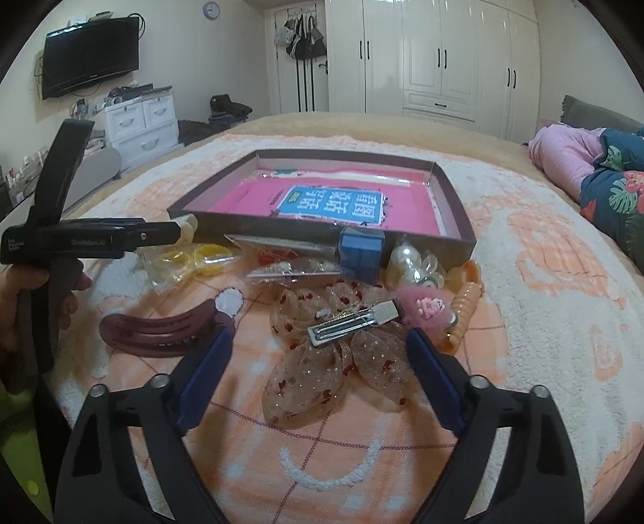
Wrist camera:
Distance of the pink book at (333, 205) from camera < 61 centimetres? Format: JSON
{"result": true}
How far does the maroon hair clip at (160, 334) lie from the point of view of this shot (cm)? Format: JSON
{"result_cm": 13.8}
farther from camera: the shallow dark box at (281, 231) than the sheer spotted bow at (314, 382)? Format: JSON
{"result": true}
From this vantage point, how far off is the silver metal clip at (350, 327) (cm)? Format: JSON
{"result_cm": 11.5}
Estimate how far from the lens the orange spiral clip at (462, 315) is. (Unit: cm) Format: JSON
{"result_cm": 14.1}
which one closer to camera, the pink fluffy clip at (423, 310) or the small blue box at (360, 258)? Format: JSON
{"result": "pink fluffy clip"}
